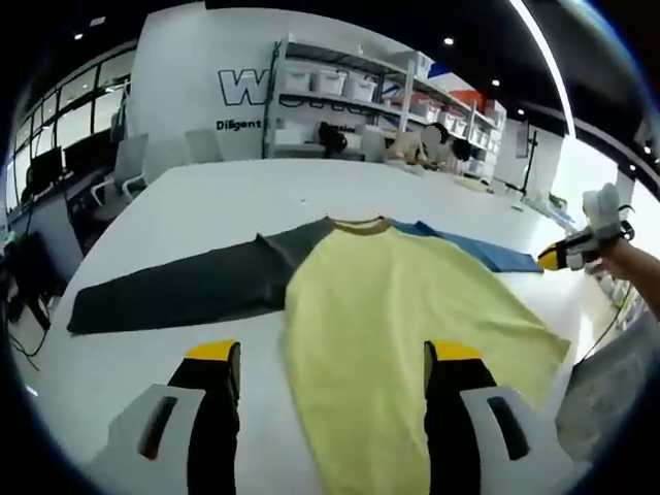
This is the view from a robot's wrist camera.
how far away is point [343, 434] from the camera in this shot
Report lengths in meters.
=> approximately 0.112 m
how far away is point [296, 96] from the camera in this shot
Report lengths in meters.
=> approximately 1.984 m
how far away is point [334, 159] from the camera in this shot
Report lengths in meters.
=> approximately 2.161 m
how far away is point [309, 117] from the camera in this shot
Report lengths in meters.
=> approximately 2.352 m
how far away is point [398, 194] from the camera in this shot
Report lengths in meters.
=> approximately 0.643 m
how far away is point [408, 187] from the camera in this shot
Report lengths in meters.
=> approximately 0.766 m
